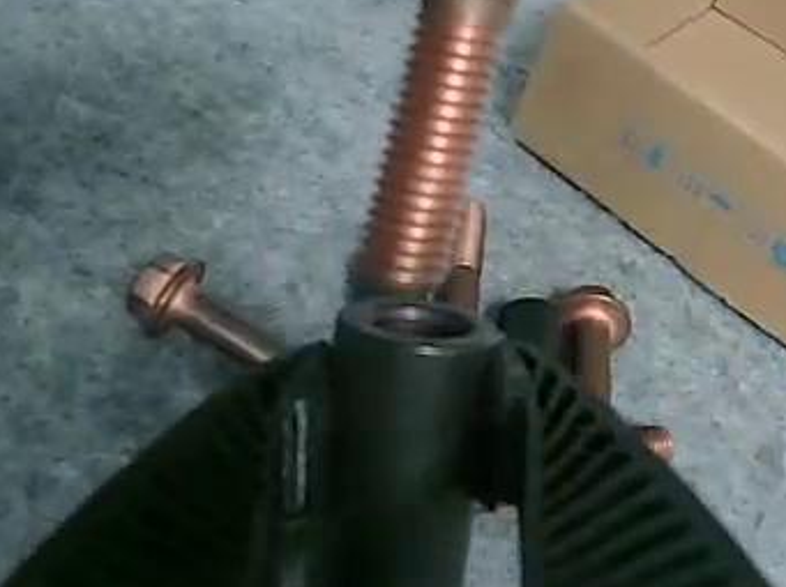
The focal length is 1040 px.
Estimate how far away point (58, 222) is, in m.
0.250
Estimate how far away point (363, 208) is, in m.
0.284
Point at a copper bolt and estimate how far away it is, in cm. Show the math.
Location: (169, 298)
Opposite edges: (146, 269), (237, 363)
Size in pixels = sqrt((237 - 146)^2 + (363 - 269)^2) = 131 px
Real size: about 3.0 cm
Depth = focal length * real size / size in pixels = 1040 * 3.0 / 131 = 23.8 cm
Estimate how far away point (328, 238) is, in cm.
27.3
